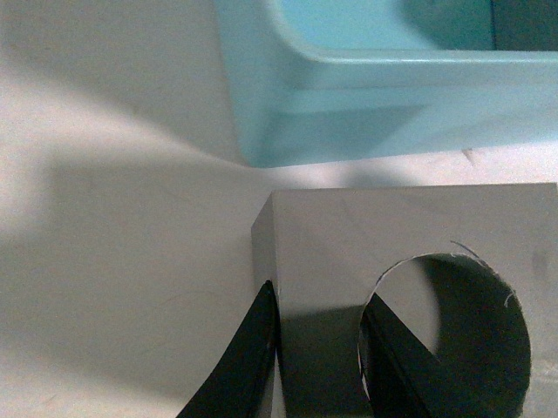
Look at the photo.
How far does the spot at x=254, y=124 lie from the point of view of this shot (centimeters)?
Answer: About 13.6 cm
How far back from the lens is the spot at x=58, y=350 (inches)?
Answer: About 5.5 in
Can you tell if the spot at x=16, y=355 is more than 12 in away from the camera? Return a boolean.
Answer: False
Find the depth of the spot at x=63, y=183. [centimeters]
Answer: About 15.5 cm
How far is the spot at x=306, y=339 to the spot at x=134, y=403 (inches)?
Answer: About 3.9 in
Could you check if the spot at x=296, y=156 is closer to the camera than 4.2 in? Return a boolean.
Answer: False
